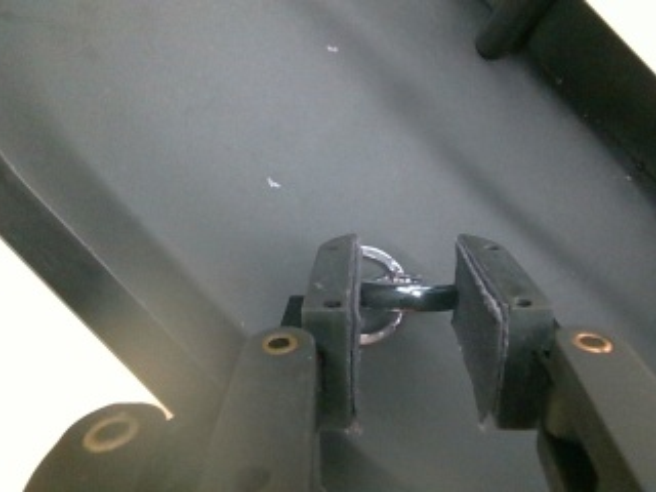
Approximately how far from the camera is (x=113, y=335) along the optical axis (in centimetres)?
12.4

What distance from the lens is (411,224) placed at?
0.479 ft

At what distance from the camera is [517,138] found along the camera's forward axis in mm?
146

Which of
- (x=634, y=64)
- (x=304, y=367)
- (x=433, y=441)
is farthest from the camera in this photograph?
(x=433, y=441)

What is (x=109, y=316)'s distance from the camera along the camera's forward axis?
13.1 cm

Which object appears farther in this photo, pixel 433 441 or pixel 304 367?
pixel 433 441

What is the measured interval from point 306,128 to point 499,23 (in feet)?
0.23

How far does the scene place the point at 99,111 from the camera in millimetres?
149

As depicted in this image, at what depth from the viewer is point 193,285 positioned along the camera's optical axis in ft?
0.48

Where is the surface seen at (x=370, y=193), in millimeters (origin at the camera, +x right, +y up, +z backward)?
(14, 17, -147)

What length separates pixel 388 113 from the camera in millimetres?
148

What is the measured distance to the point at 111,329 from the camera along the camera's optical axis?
12.6 cm

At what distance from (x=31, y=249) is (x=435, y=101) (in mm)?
127

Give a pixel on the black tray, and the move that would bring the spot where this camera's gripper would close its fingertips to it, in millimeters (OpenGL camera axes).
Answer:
[599,132], offset (75, 46, -34)

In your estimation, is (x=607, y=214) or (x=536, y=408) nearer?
(x=536, y=408)

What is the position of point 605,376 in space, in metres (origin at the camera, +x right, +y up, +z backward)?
(0.039, -0.018, -0.059)

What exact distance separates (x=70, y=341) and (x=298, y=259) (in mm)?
75

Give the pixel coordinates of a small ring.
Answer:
(386, 298)

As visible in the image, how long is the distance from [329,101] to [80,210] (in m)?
0.09
